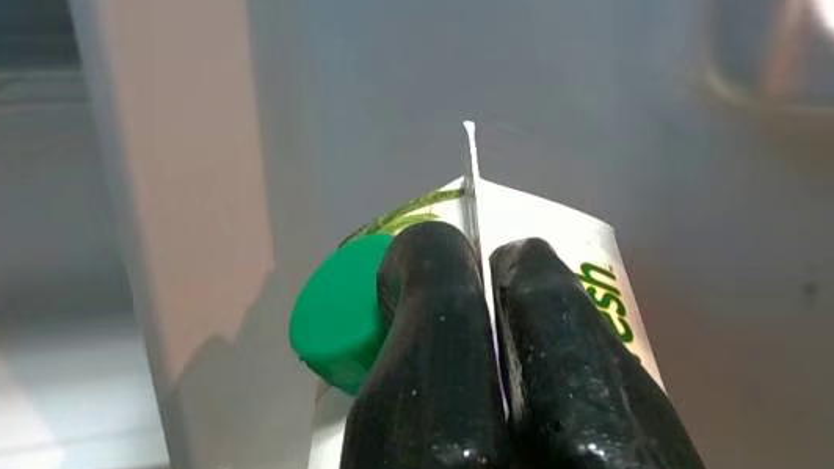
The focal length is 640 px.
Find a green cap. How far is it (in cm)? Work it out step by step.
Location: (345, 316)
Edge pixels: (317, 374), (376, 231)
Apparent span = √((376 - 317)² + (374 - 231)²) = 155 px
Actual span ≈ 2.7 cm
Distance = focal length · actual span / apparent span = 640 · 2.7 / 155 = 11.1 cm
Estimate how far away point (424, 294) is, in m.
0.07
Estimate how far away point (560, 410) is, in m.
0.06
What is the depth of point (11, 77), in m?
0.40
